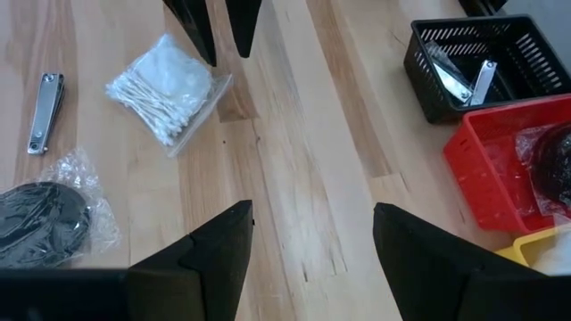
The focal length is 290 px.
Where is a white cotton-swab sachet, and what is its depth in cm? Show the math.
Position in the image: (167, 87)
Endpoints: (140, 56), (203, 119)
Apparent size = √((203 - 140)² + (119 - 56)²) = 89 px
Physical size ≈ 8.6 cm
Depth = focal length × physical size / apparent size = 290 × 8.6 / 89 = 28.0 cm
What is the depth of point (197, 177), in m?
0.266
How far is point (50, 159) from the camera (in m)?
0.256
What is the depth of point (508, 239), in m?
0.281
